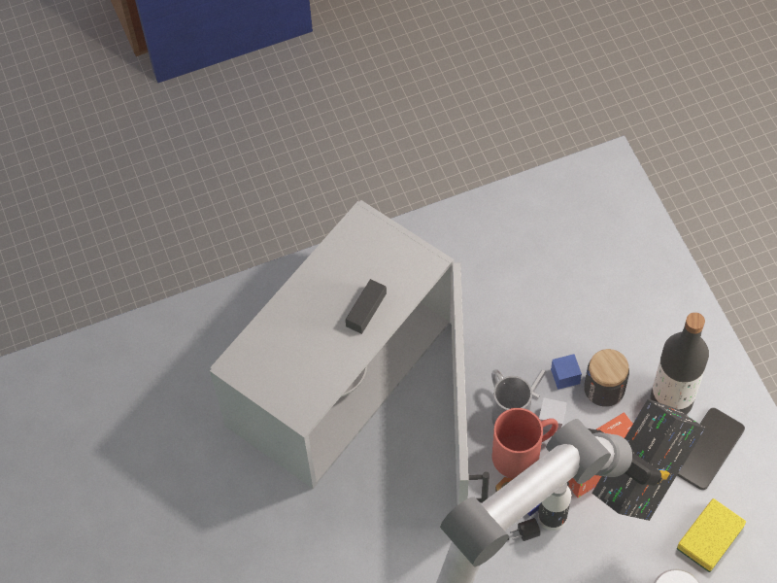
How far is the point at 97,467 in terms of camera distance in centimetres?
288.1

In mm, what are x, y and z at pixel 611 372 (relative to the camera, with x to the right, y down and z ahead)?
(380, 138, 2837)

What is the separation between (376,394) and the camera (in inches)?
115.05

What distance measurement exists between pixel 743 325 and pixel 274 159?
45.20 inches

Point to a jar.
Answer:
[606,377]

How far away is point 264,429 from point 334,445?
161 millimetres

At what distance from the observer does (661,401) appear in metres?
2.86

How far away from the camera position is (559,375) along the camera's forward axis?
289.7 cm

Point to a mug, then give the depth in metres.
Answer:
(519, 440), 2.881 metres

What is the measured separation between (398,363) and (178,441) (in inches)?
16.15

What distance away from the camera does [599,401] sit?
113.86 inches

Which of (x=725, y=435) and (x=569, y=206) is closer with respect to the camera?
(x=725, y=435)

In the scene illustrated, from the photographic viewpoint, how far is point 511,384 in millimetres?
2855

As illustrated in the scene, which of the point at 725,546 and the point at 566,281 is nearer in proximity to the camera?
the point at 725,546

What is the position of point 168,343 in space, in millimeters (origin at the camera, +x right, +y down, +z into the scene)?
(-396, 93, 2991)

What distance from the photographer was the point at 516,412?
2798 mm

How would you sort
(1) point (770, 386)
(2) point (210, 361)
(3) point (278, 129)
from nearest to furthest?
(2) point (210, 361) → (1) point (770, 386) → (3) point (278, 129)

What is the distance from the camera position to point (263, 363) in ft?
8.92

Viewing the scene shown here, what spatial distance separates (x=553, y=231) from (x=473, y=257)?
158mm
